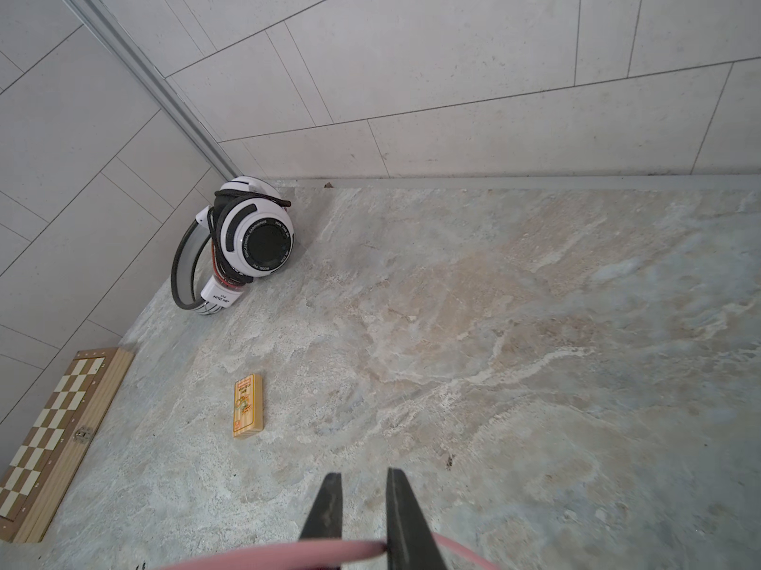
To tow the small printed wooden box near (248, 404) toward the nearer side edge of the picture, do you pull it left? yes
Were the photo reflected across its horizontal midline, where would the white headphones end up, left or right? left
